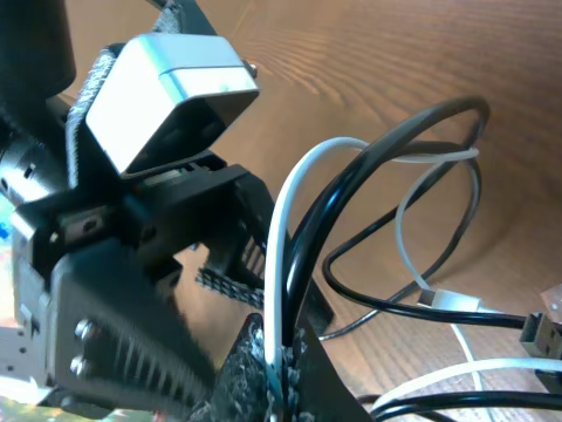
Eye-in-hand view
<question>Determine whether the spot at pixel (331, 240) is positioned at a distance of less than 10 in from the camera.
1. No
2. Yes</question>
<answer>1</answer>
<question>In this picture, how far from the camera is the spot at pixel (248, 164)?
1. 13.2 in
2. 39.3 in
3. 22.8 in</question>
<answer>3</answer>
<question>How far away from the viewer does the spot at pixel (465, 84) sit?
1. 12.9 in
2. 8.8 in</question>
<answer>1</answer>
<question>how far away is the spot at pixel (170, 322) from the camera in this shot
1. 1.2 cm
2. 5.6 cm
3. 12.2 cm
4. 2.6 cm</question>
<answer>3</answer>
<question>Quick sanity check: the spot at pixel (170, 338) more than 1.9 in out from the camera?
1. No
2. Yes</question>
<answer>2</answer>
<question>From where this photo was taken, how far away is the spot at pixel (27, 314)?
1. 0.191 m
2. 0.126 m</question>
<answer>2</answer>
